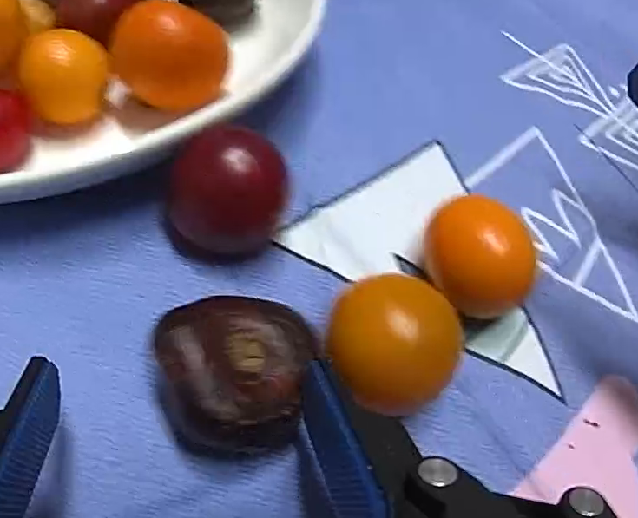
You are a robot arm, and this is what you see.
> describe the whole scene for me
A gripper with blue-lined fingers is reaching over a blue cloth, with one finger next to a dark brown lumpy item. Some round orange and dark red fruit-like items lie on the cloth. A white plate holding more of them is at the top left.
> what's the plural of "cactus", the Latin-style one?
cacti
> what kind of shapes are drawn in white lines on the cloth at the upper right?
nested triangles and zigzags
> Which one is closer to the lens, the dark fruit near (233, 374) or point (603, 237), in this image? Answer in JSON.
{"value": "dark fruit near (233, 374)"}
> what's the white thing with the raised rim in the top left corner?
a plate
